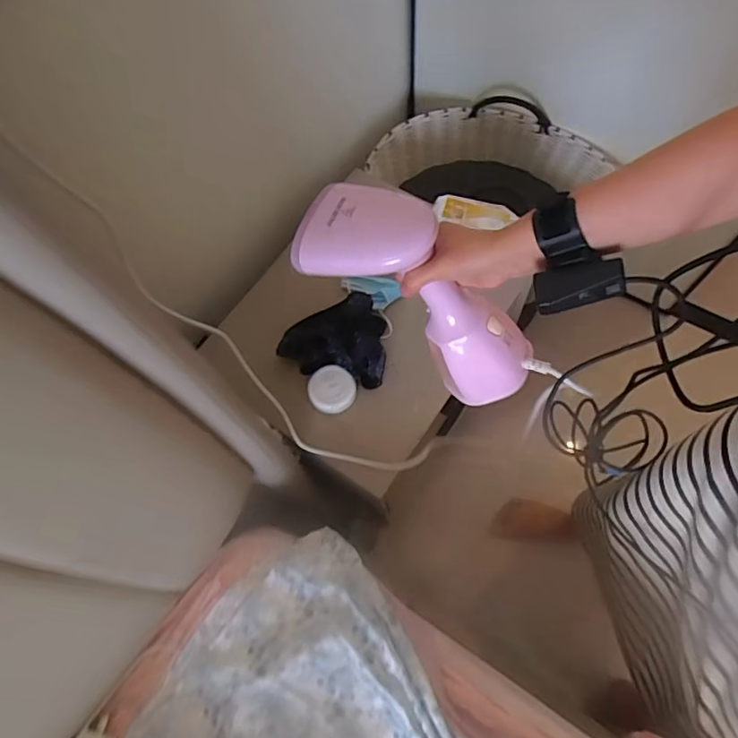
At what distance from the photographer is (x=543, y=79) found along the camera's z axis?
3.356 ft

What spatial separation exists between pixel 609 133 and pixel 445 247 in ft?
2.737

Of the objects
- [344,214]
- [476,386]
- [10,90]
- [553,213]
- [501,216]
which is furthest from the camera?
[10,90]

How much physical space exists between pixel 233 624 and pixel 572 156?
3.478 feet

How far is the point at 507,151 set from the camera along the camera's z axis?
116.0 centimetres

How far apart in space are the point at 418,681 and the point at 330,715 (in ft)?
0.349

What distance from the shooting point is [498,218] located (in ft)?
2.893

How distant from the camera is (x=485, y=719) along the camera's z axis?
1.914ft

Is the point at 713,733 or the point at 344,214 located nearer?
the point at 344,214

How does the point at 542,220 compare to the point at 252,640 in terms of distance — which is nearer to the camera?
the point at 542,220

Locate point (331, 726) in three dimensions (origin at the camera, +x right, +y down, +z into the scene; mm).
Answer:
(-41, 391, 571)

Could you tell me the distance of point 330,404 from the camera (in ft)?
2.624

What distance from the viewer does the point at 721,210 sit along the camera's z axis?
38.5 cm

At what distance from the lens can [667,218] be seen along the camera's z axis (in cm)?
40.3

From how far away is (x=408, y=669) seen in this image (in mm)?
566

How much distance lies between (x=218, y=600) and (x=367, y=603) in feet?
0.617

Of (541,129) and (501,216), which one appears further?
(541,129)

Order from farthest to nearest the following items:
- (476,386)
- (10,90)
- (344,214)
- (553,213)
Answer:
(10,90)
(476,386)
(344,214)
(553,213)

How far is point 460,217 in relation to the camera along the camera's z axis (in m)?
0.889

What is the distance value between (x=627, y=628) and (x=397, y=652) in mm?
471

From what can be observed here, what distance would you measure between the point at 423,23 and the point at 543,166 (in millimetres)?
388

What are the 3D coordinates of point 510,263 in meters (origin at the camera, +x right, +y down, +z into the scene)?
(0.126, -0.094, 0.468)

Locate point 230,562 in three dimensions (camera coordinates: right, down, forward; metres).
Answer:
(-0.179, 0.251, 0.677)
